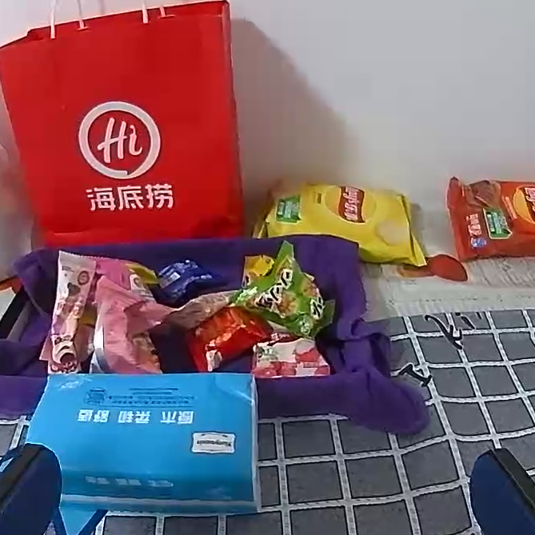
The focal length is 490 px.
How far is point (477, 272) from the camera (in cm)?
53.1
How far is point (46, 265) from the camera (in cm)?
50.4
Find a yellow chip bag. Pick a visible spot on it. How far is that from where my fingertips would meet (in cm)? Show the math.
Where the fingertips would meet: at (271, 445), depth ~ 12.9 cm
Yellow chip bag: at (344, 218), depth ~ 54.0 cm
Forward = object depth - fingertip depth = 54.0 - 12.9 = 41.1 cm
Right of the fingertips ~ 8.5 cm
Down from the fingertips ~ -13.8 cm
Distance = sqrt(forward**2 + right**2 + down**2) = sqrt(41.1**2 + 8.5**2 + (-13.8)**2) = 44.2 cm
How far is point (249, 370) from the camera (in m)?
0.408
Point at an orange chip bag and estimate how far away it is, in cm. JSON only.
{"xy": [516, 218], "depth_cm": 54.5}
